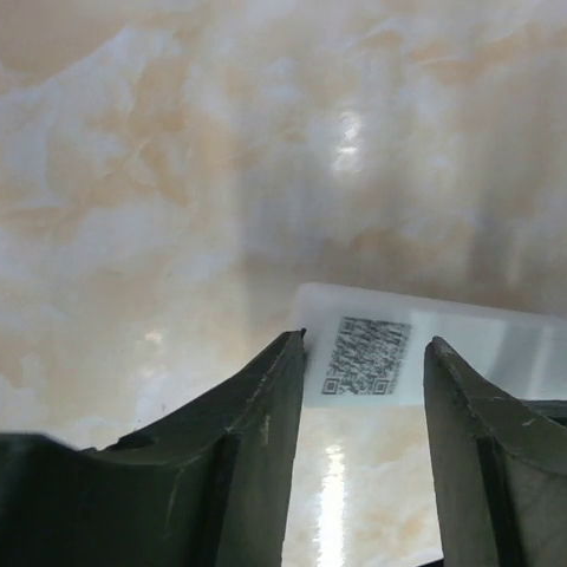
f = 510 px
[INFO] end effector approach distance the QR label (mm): 8
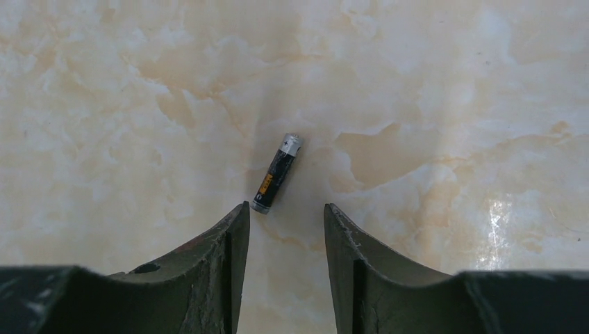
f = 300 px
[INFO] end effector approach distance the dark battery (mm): 18
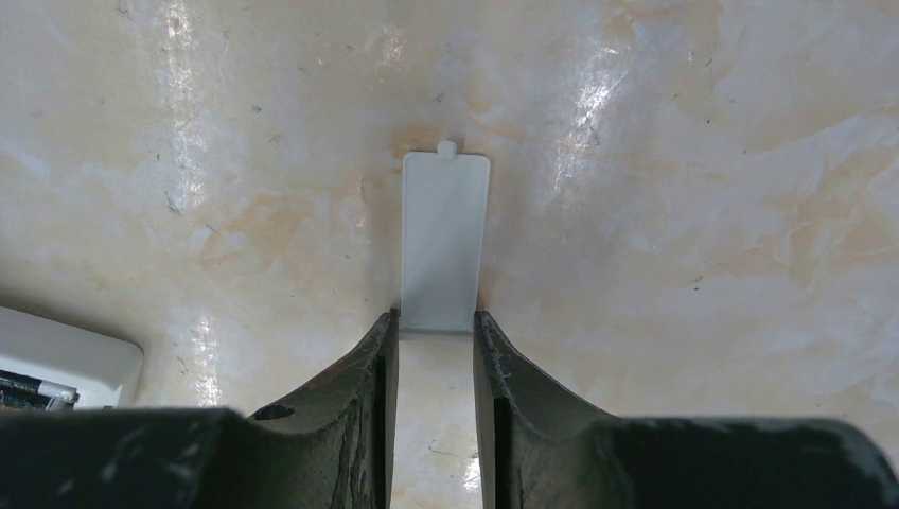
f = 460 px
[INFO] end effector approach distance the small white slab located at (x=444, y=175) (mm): 19
